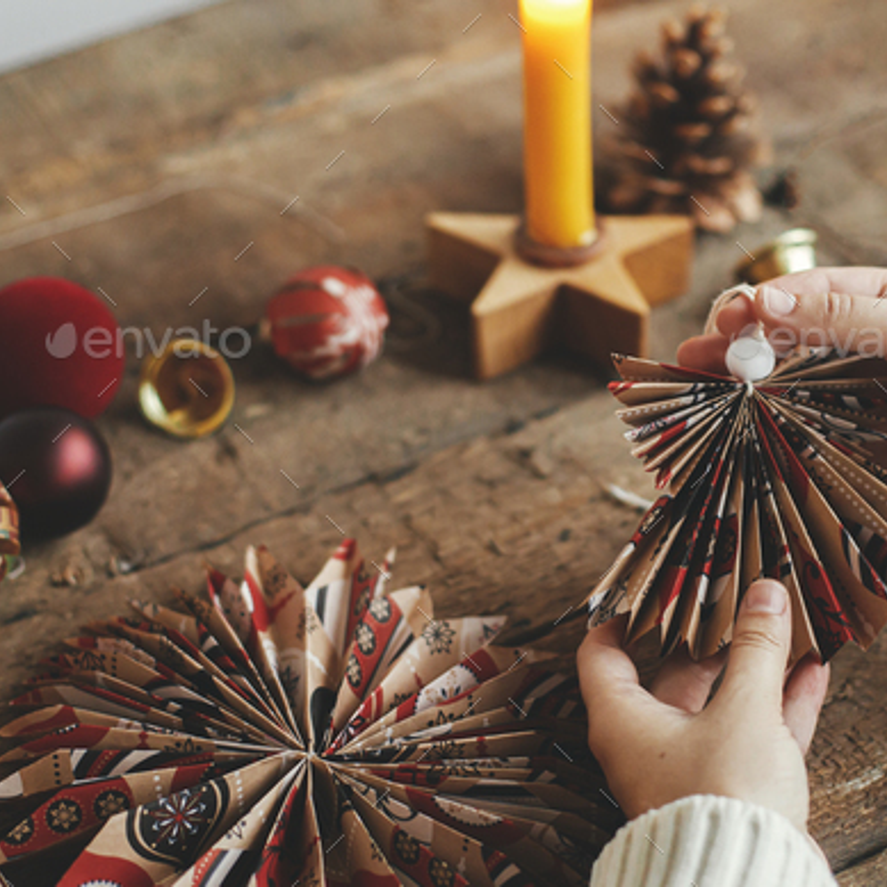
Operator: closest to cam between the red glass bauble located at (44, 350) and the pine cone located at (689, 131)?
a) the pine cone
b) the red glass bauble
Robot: b) the red glass bauble
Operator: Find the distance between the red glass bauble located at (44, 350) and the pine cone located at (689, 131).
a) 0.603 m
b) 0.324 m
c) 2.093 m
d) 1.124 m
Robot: b) 0.324 m
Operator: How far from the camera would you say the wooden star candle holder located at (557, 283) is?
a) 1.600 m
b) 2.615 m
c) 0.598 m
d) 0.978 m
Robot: c) 0.598 m
